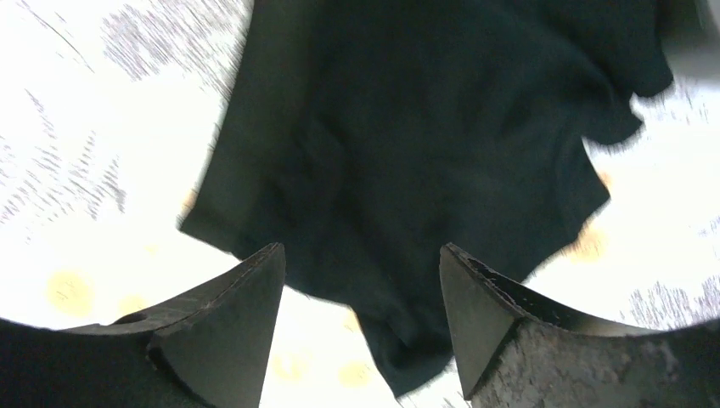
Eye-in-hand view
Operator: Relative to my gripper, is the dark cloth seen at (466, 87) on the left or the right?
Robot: right
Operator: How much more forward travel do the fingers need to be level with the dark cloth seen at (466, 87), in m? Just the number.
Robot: 0.108
